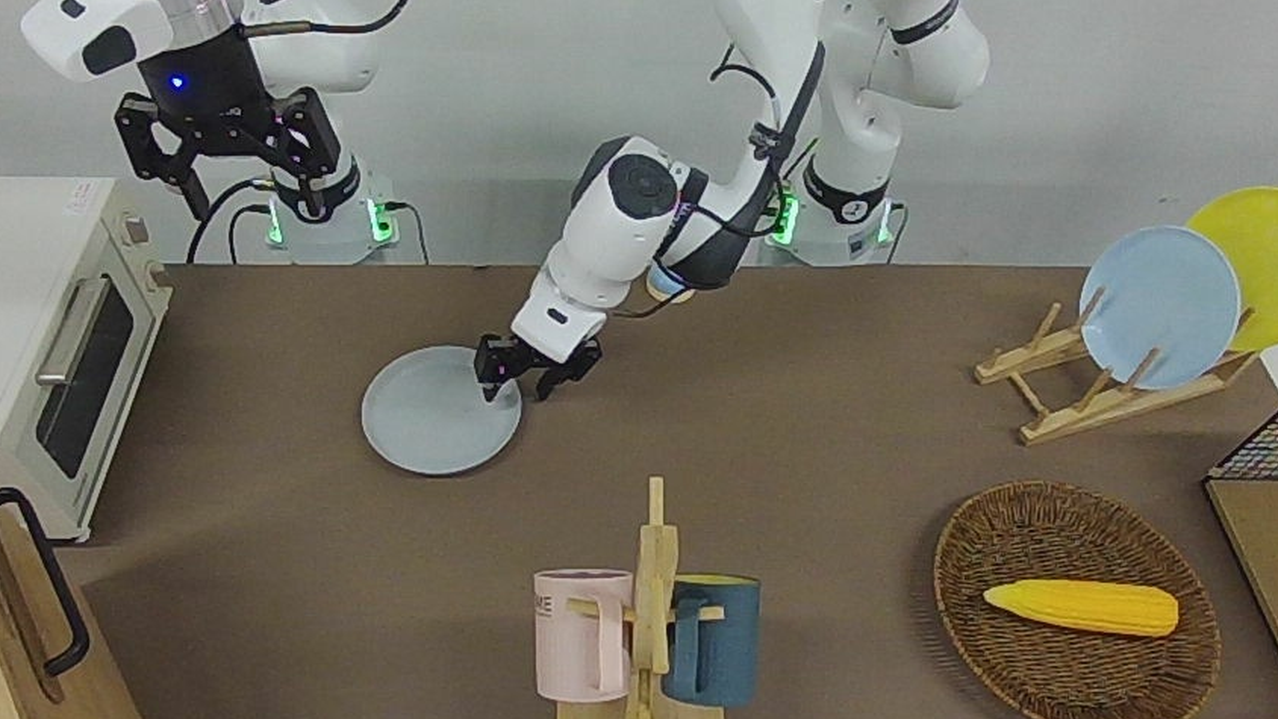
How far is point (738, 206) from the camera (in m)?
0.916
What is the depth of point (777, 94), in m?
0.876
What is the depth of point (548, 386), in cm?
109.8
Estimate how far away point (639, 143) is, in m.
0.920
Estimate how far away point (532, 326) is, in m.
0.903
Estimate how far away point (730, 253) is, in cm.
92.2
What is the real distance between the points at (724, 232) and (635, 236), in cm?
11.9
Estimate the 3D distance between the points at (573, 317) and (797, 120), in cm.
28.5
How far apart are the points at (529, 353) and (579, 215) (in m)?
0.204
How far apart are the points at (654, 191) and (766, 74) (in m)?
0.163
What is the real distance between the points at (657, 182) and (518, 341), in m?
0.247
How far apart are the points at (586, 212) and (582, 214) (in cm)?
0.8
